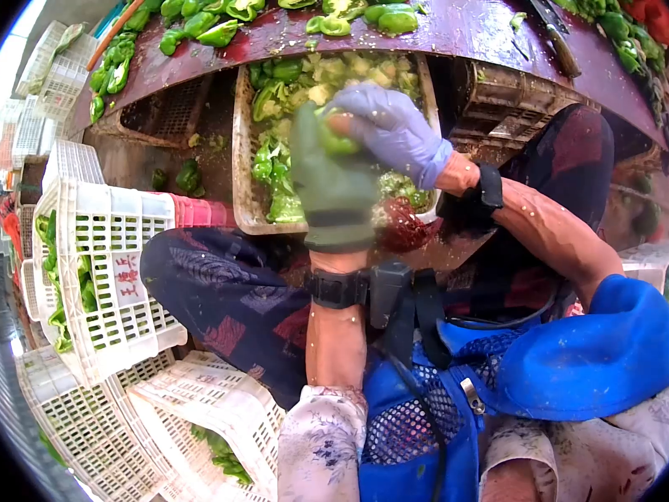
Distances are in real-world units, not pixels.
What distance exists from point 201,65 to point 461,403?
2.030ft

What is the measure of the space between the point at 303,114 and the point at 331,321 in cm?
20.0

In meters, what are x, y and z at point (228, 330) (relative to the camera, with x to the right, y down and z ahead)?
(-0.129, 0.097, 0.283)

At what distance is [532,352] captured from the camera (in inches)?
4.65

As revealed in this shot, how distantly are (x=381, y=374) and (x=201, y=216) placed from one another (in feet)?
1.779

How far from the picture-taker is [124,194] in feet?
1.208

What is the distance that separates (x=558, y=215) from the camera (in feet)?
0.578

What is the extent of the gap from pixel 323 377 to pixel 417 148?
0.243 metres

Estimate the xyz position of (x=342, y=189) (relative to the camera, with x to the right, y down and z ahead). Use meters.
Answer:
(0.007, -0.054, 0.219)

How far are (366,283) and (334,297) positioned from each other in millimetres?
32

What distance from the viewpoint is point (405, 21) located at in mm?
250

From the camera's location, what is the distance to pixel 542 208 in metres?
0.184

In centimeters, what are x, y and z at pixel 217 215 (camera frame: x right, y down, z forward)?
(-32.6, -9.5, 65.8)

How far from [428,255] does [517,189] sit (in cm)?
44.6

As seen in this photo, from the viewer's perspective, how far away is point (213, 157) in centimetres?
76.2

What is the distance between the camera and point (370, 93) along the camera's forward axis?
0.196m

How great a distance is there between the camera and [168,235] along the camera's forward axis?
28.7 centimetres

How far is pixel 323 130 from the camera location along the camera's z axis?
0.215 meters
